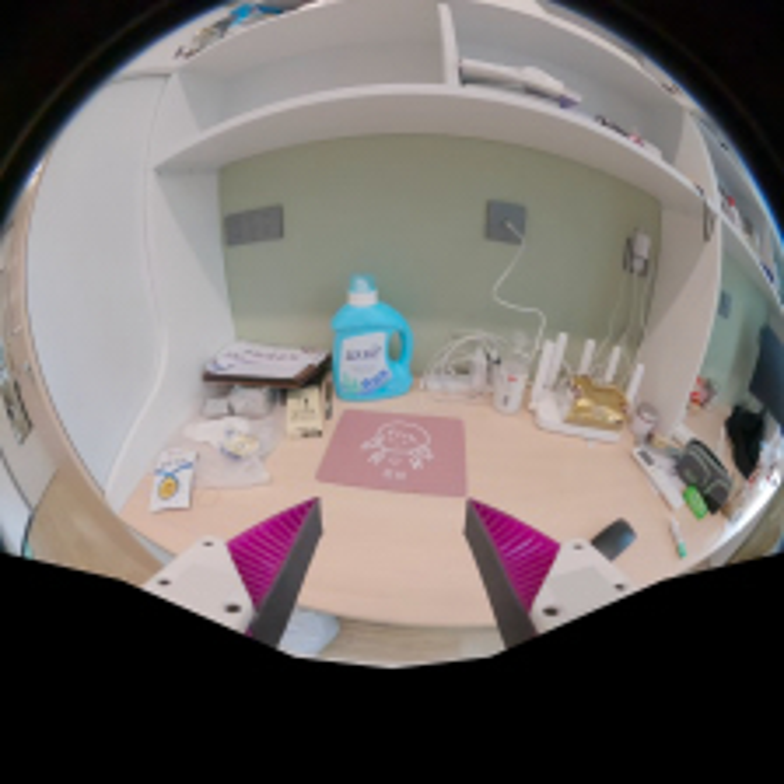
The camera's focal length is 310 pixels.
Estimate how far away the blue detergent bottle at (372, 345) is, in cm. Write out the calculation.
True size ~ 26.2 cm
Opposite edges: (372, 278), (372, 397)
Size in the image = 397 - 278 = 119 px
Distance from the camera = focal length * true size / size in the image = 310 * 26.2 / 119 = 68.3 cm
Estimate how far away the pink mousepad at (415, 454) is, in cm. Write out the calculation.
True size ~ 26.0 cm
Opposite edges: (329, 447), (465, 458)
Size in the image = sqrt((465 - 329)**2 + (458 - 447)**2) = 136 px
Distance from the camera = focal length * true size / size in the image = 310 * 26.0 / 136 = 59.3 cm
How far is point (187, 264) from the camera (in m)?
0.544
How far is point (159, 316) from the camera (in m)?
0.490
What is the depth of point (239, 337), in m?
0.806
